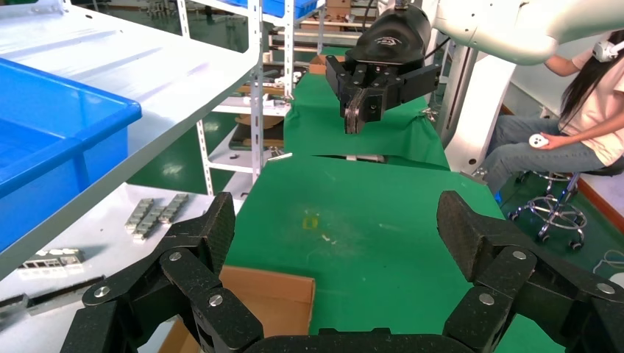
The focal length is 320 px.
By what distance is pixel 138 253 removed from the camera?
0.756 meters

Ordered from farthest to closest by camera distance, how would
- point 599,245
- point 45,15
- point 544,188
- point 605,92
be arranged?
point 544,188, point 599,245, point 605,92, point 45,15

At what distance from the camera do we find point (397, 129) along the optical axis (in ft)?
4.556

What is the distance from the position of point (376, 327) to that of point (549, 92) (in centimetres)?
329.4

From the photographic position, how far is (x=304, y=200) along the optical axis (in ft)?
2.526

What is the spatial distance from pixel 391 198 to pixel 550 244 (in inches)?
70.38

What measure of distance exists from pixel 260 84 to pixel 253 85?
0.018m

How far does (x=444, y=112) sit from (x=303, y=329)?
6.088 feet

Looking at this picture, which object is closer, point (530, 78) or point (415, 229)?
point (415, 229)

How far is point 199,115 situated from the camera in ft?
1.604

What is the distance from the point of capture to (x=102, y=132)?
294 mm

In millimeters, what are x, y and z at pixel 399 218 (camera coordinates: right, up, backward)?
(198, -86, -730)

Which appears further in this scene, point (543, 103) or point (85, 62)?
point (543, 103)

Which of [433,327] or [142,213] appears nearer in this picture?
[433,327]

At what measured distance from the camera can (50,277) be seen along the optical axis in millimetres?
687

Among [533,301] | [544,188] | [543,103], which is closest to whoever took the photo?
[533,301]

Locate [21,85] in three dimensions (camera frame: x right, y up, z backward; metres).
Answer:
(-0.300, 0.098, -0.327)

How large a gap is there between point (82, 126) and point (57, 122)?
0.032 meters

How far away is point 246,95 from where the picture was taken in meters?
1.698

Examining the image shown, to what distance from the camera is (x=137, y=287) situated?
0.097 metres

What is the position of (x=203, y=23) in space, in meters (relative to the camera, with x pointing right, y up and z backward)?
(-1.567, 2.257, -4.561)

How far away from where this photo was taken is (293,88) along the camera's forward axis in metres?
1.515

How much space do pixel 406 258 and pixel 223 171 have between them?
6.080 ft
